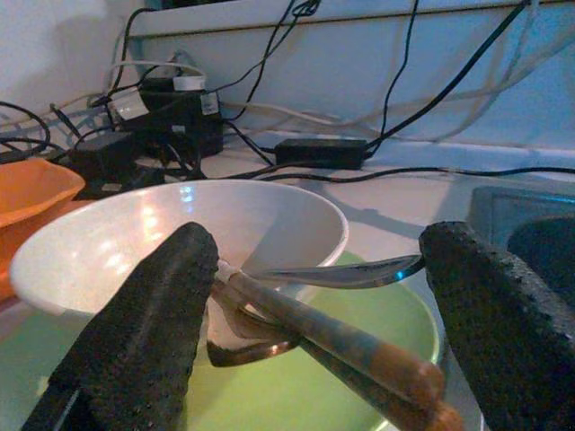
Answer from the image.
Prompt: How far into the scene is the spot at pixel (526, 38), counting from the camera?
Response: About 0.390 m

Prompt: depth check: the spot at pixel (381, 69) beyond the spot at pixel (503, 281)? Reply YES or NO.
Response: YES

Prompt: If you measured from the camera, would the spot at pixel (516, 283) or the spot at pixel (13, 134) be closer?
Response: The spot at pixel (516, 283)

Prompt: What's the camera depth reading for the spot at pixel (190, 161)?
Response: About 0.540 m

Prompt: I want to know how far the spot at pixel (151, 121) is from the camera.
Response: About 0.557 m

